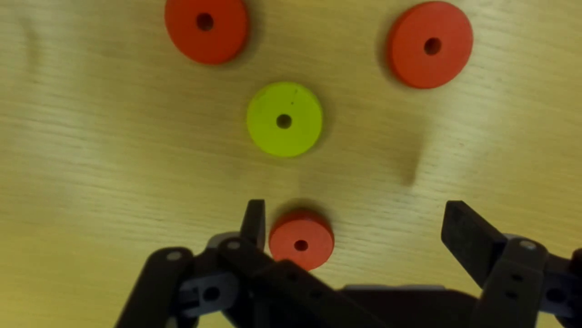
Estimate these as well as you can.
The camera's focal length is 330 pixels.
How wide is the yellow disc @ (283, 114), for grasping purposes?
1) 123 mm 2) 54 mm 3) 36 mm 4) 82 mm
3

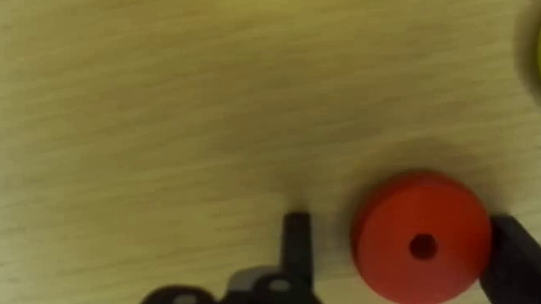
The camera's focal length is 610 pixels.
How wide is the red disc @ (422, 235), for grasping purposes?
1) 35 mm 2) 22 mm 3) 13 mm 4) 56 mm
1

